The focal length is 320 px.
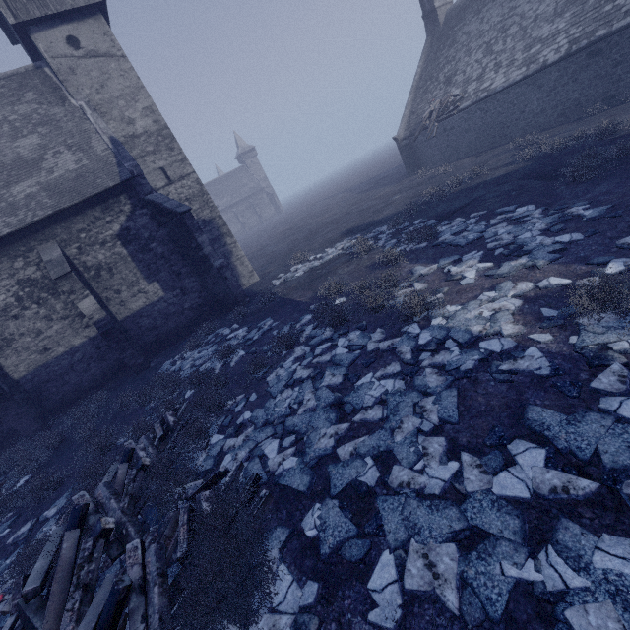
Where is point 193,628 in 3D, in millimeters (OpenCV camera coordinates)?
(-1209, 3118, 3133)

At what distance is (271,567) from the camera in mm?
3484

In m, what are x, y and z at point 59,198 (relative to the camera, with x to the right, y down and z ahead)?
(-9.87, -4.51, 12.17)

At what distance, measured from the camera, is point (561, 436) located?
3322 mm

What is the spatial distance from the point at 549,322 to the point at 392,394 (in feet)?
8.67

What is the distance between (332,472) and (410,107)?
27988mm

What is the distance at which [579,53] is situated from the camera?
14.4m

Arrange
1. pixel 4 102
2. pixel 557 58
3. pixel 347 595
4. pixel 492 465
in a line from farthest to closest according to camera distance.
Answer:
pixel 557 58 → pixel 4 102 → pixel 492 465 → pixel 347 595

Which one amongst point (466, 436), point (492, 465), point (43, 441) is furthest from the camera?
point (43, 441)

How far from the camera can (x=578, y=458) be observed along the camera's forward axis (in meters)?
3.11

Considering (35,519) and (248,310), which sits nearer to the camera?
(35,519)

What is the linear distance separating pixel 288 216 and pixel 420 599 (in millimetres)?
56006

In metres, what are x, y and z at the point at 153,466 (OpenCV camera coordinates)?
(-3.23, 3.01, 6.29)

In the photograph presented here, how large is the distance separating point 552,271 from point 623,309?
7.02 feet

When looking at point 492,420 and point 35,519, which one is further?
point 35,519

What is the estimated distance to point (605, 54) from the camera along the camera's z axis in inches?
540

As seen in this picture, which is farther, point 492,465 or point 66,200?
point 66,200

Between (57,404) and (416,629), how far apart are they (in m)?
15.9

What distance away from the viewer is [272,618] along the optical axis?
3.14 metres

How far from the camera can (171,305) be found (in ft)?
48.1

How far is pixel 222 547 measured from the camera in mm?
3818

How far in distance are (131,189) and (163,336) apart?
648 cm

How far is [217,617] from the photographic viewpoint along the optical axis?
3.26 metres
